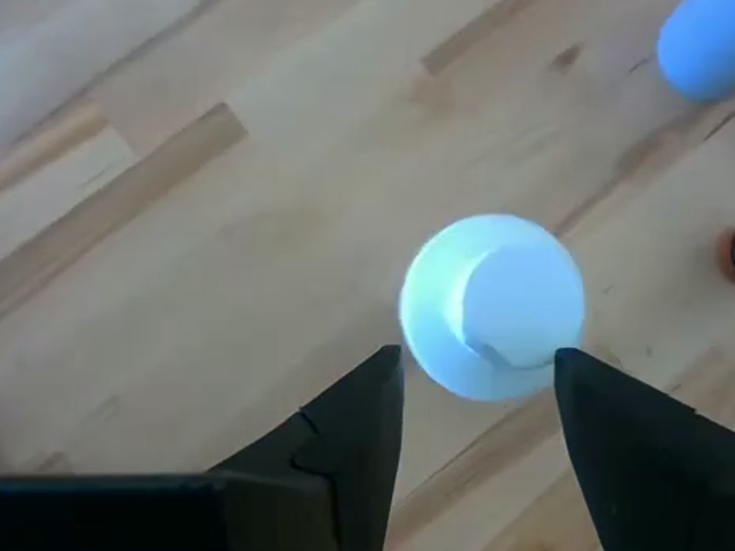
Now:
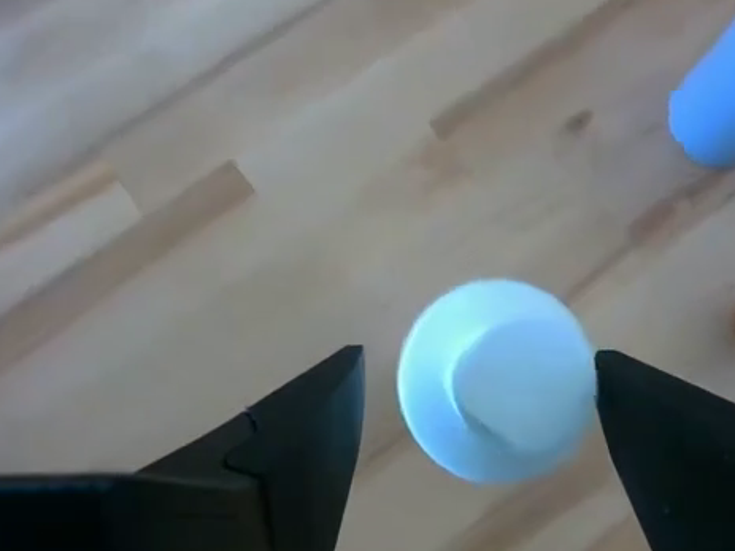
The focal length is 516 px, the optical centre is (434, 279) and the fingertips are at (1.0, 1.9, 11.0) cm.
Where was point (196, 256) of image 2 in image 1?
[192, 198]
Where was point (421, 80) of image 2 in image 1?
[411, 15]
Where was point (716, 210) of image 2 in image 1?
[702, 143]
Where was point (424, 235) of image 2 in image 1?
[418, 173]
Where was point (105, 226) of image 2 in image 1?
[100, 170]
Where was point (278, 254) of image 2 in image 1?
[274, 195]
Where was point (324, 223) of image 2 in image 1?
[319, 163]
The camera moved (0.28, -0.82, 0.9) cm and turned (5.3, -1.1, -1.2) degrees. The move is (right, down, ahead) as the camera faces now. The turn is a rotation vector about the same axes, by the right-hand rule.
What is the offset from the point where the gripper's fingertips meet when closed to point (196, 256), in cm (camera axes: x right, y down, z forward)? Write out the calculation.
Same point in image 1: (192, 198)
Lens distortion: small, but there's too little parallax to triangulate reliably
Depth: about 25.5 cm
Right of the camera = (x - centre x) * depth / focal length = (196 - 434) * 25.5 / 516 = -11.8 cm
Down from the camera = (y - centre y) * depth / focal length = (256 - 279) * 25.5 / 516 = -1.1 cm
Offset = (right, down, depth) - fingertips = (-11.8, -1.1, 25.5) - (1.0, 1.9, 11.0) = (-12.8, -3.0, 14.5) cm
Would the fingertips close on that exact spot? no
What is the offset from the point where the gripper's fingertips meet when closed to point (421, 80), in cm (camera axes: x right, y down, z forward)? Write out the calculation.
Same point in image 1: (411, 15)
Lens distortion: small
Without the rotation = (411, 15) rotated by (-5.3, 1.1, 1.2) degrees = (426, 72)
Disparity in y = 72 - 80 = -8 px, too small to triangulate
Depth: about 27.7 cm
Right of the camera = (x - centre x) * depth / focal length = (421 - 434) * 27.7 / 516 = -0.7 cm
Down from the camera = (y - centre y) * depth / focal length = (80 - 279) * 27.7 / 516 = -10.7 cm
Offset = (right, down, depth) - fingertips = (-0.7, -10.7, 27.7) - (1.0, 1.9, 11.0) = (-1.7, -12.6, 16.7) cm
Would the fingertips close on that exact spot? no
